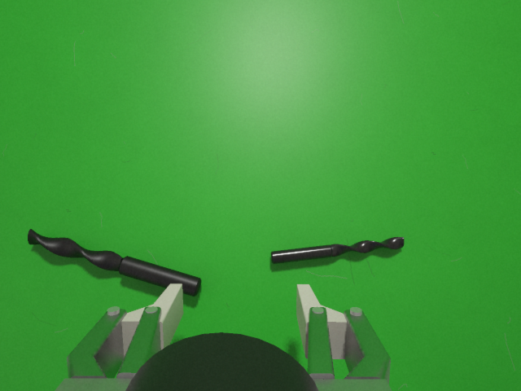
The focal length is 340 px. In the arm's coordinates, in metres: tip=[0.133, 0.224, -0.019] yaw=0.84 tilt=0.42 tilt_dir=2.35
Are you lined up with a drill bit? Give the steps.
Drill bit: pixel (333, 250)
Spot straight below the gripper: (241, 297)
Offset right in the image: about 0.053 m
Offset up in the image: about 0.026 m
Image right, in the arm's axes = (cos(yaw), sin(yaw)) = (cos(0.84), sin(0.84)) = (0.667, 0.745)
Image up, in the arm's axes = (-sin(yaw), cos(yaw)) = (-0.745, 0.667)
Move = offset right * image right + offset up * image up = 0.053 * (0.667, 0.745) + 0.026 * (-0.745, 0.667) = (0.016, 0.057) m
Goal = tip + move = (0.133, 0.224) + (0.016, 0.057) = (0.149, 0.281) m
Distance to move = sqrt(0.016^2 + 0.057^2) = 0.059 m
Lined up (within 0.02 m)? 0.059 >= 0.02, so no
